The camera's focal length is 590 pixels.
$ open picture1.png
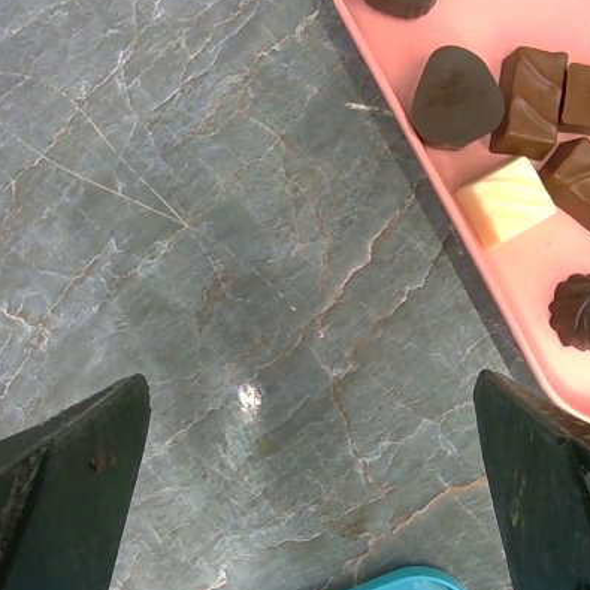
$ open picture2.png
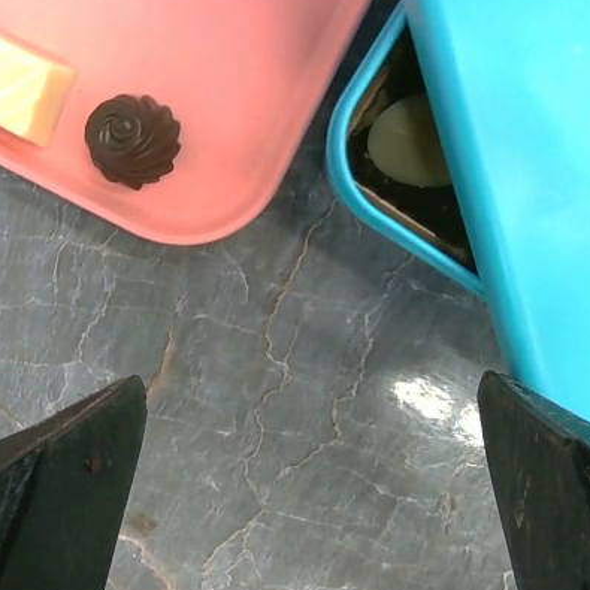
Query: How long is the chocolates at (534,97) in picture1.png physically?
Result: I'd say 3.6 centimetres.
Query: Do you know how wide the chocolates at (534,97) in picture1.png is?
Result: Close to 1.9 centimetres.
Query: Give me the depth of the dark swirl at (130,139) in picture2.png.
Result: Roughly 17.3 centimetres.
